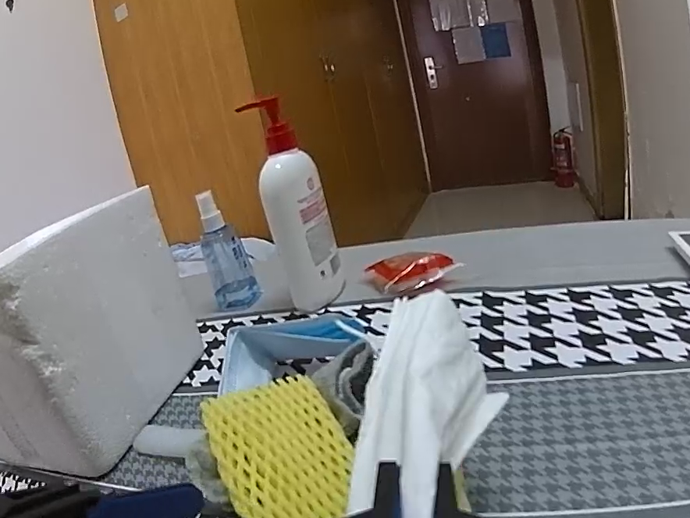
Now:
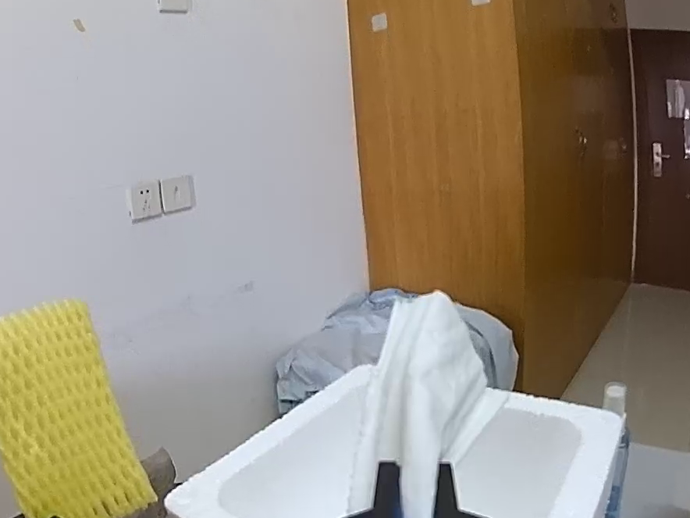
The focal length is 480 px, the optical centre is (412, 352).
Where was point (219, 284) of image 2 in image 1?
hidden
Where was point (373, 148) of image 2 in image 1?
[133, 123]
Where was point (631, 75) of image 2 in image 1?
[394, 0]
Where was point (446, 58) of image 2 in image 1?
[179, 26]
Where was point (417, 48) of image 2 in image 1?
[154, 25]
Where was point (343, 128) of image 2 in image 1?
[104, 114]
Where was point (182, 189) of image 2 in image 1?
out of view
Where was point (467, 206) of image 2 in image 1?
[219, 149]
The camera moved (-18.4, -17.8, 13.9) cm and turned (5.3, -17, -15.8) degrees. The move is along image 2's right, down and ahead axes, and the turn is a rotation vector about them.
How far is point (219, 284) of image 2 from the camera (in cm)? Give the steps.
In image 1: hidden, so can't triangulate
Estimated depth ≈ 118.3 cm
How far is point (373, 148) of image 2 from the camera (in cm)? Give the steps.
In image 1: (133, 123)
Lens distortion: too large to triangulate
Estimated depth ≈ 149.5 cm
